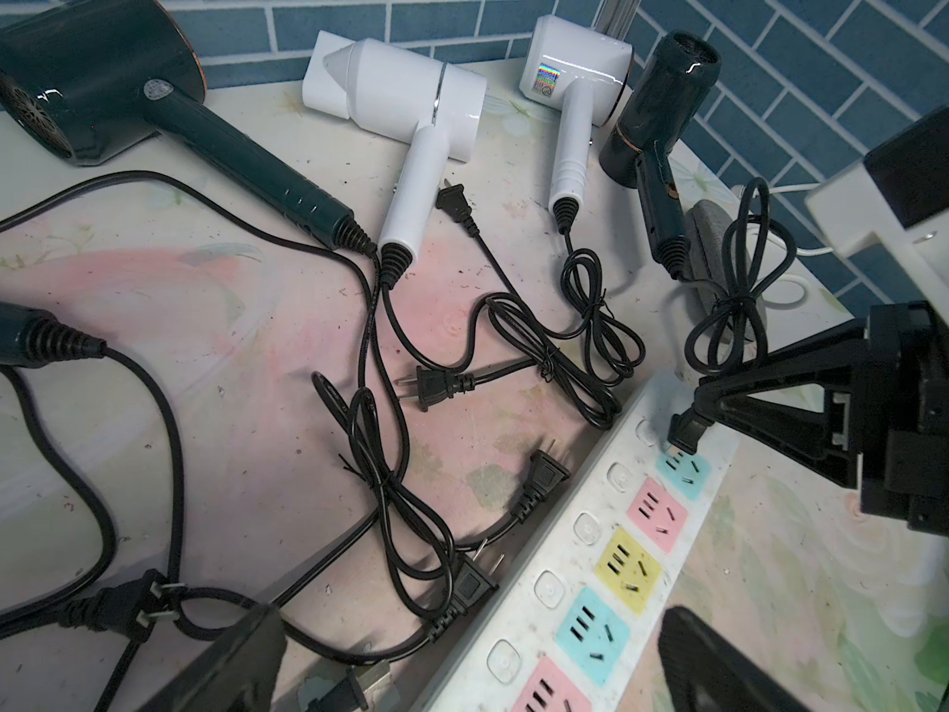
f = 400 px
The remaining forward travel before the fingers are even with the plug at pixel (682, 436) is 0.147m.
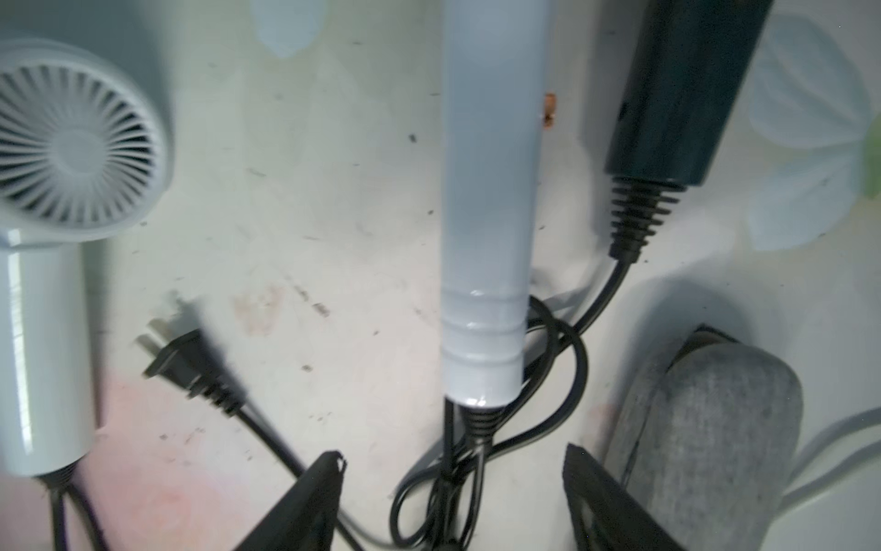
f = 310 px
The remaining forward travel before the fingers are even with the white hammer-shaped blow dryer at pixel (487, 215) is 0.039m.
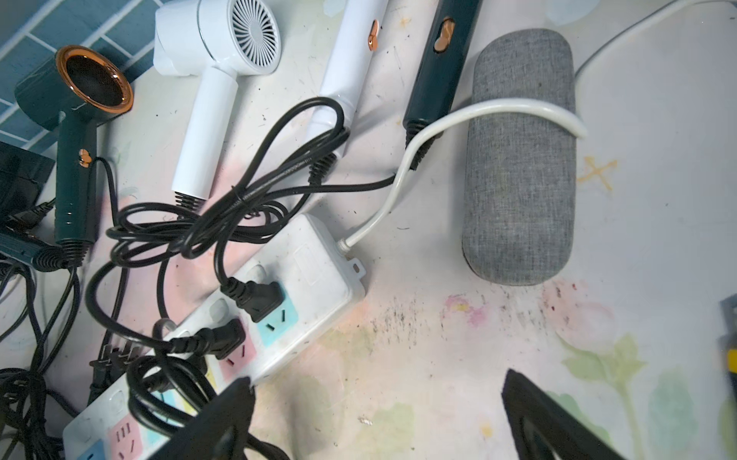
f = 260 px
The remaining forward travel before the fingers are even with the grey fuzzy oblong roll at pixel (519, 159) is 0.095m.
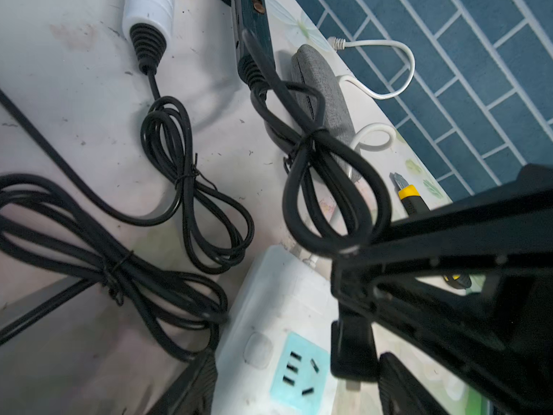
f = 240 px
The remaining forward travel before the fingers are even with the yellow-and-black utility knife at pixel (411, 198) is 0.227m.
